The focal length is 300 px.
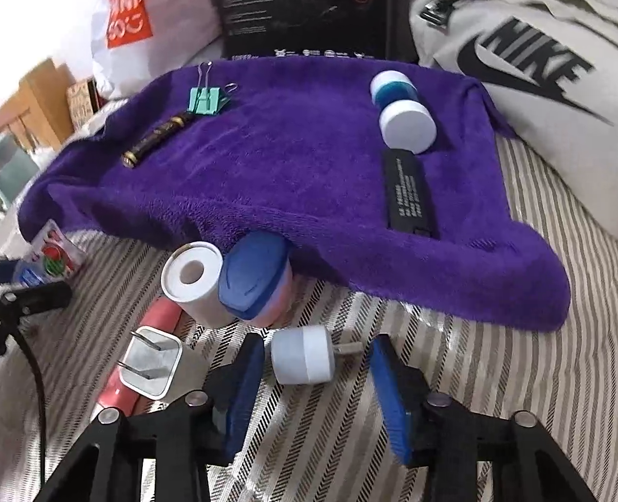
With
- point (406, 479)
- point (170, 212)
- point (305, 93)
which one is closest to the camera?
point (406, 479)

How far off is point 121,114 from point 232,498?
0.322 metres

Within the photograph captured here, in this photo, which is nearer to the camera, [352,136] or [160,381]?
[160,381]

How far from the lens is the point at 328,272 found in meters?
0.133

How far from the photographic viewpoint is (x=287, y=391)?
0.115 meters

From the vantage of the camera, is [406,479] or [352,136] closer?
[406,479]

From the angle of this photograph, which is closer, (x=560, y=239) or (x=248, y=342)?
(x=248, y=342)

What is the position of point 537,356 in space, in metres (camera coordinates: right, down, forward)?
(0.109, 0.049, 0.106)

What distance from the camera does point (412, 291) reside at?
122 millimetres

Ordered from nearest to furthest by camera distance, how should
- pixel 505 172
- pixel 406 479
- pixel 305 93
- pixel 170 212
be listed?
pixel 406 479 < pixel 170 212 < pixel 505 172 < pixel 305 93

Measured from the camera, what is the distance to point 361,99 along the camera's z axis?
9.38 inches

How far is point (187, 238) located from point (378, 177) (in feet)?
0.379

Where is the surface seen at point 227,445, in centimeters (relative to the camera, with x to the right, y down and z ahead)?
(-2.1, 4.9, 6.3)

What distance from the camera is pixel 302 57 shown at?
0.800 feet

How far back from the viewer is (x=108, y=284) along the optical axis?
0.158m

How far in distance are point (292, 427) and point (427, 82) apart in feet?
0.869

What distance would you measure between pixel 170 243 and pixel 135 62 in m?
0.321

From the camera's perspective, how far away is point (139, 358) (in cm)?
10.1

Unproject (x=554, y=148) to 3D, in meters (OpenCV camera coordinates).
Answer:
(0.180, -0.079, 0.157)

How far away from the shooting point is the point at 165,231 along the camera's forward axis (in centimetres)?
14.8

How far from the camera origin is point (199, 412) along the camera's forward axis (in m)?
0.069

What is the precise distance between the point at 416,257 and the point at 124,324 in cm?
15.1

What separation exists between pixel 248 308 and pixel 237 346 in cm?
3.3
